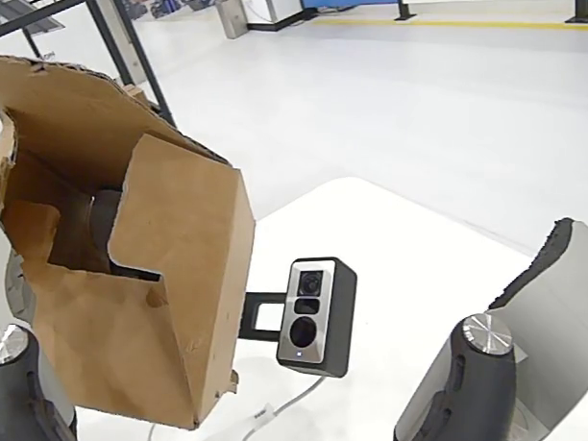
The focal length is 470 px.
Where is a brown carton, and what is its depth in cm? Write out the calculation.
Location: (145, 345)
Edges: (84, 69), (154, 421)
Span in pixels = √((154 - 84)² + (421 - 69)²) = 359 px
True span ≈ 10.1 cm
Depth = focal length · true span / span in pixels = 470 · 10.1 / 359 = 13.2 cm
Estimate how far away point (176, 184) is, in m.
0.137
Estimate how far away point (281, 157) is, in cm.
248.1
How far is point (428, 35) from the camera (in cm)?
333.5
